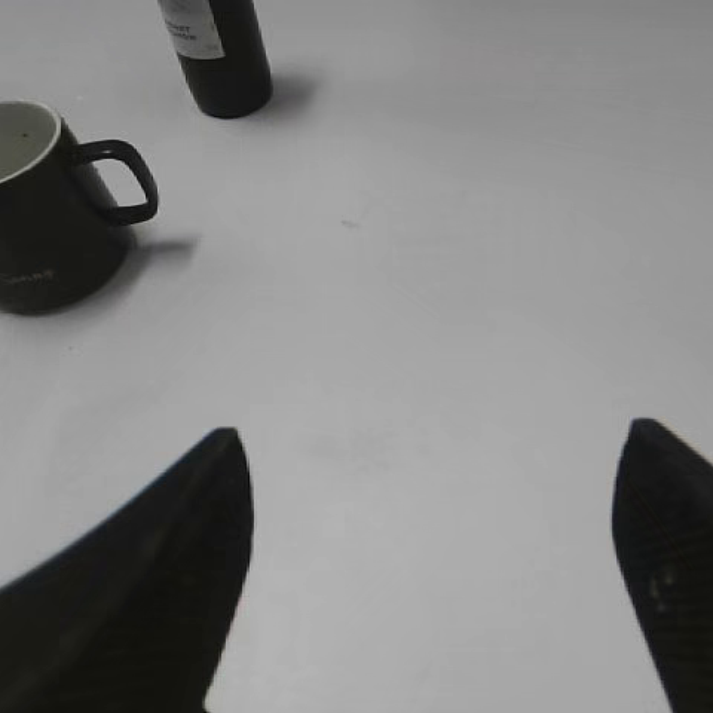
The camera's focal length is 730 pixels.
What's the forward offset of the mug near (48, 236) from the fingertips along the tool axis (mm)?

279mm.

How much do the fingers need to go left or right to get in line with the mug near (48, 236) (mm)?

Left by 199mm.

